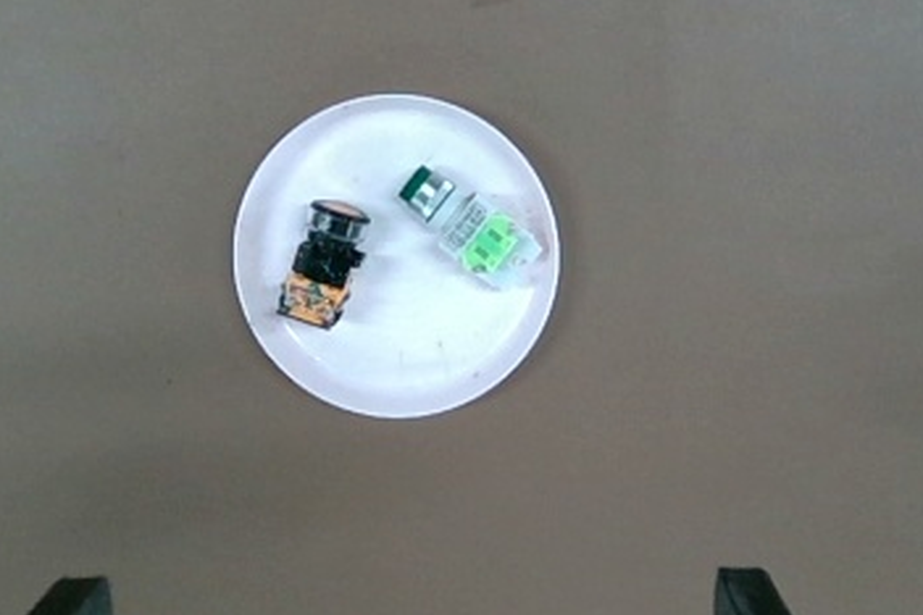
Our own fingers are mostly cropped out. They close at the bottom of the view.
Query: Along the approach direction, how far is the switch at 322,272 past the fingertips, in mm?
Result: Approx. 404 millimeters
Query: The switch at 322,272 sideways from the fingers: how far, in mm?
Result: Left 81 millimeters
